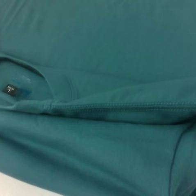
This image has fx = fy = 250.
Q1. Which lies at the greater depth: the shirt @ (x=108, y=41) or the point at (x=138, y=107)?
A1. The shirt @ (x=108, y=41).

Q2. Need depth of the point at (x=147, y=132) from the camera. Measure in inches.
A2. 10.1 in.

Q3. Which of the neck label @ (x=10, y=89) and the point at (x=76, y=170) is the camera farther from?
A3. The neck label @ (x=10, y=89).

